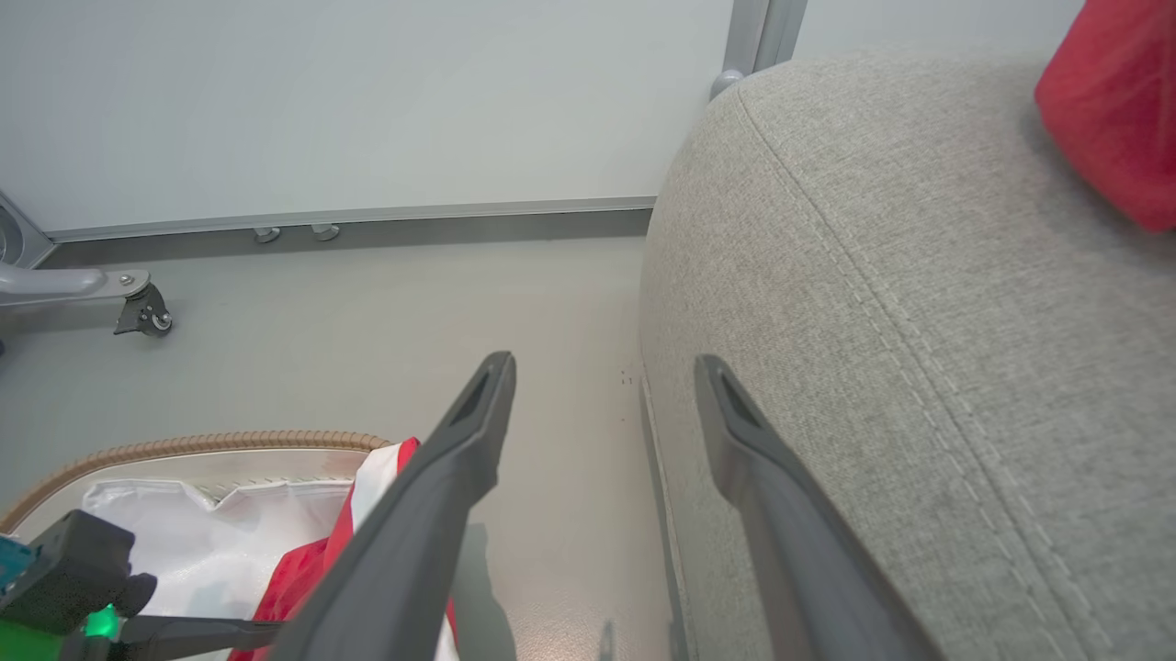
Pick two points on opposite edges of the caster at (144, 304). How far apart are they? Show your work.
Real size: about 5.8 cm
Endpoints: (143, 333), (145, 286)
Size in the image = sqrt((145 - 143)^2 + (333 - 286)^2) = 47 px
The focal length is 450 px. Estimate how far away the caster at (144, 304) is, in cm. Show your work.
Depth = focal length * real size / size in the image = 450 * 5.8 / 47 = 55.5 cm
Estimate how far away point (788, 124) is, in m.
0.211
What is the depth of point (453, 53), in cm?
47.2
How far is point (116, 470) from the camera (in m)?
0.303
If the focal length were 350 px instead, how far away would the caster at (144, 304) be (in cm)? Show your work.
Depth = focal length * real size / size in the image = 350 * 5.8 / 47 = 43.2 cm
